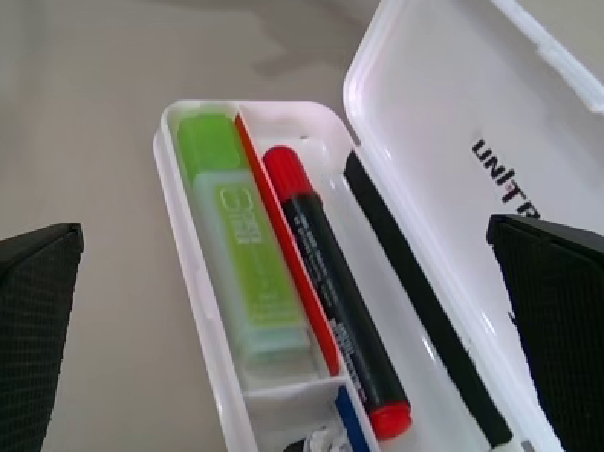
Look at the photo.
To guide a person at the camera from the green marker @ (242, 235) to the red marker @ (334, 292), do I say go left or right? right
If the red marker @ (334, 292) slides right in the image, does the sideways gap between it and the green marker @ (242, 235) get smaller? no
